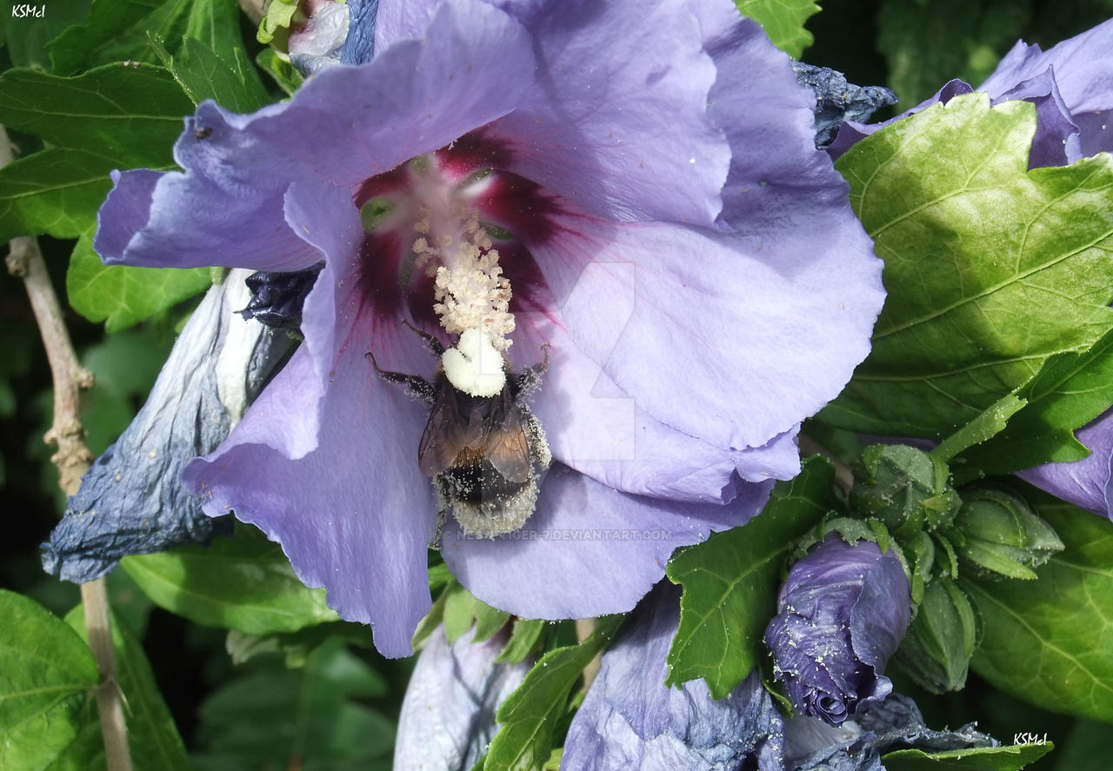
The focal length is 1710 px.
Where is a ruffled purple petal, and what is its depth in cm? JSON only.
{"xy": [716, 319], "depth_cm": 17.2}
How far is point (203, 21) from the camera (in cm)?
21.2
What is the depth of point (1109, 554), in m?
0.20
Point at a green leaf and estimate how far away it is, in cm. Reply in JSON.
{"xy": [742, 583], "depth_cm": 17.9}
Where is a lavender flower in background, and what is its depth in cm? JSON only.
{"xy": [167, 441], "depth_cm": 18.2}
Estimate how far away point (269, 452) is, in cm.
15.8
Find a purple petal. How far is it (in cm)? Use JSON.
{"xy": [356, 451], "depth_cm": 16.9}
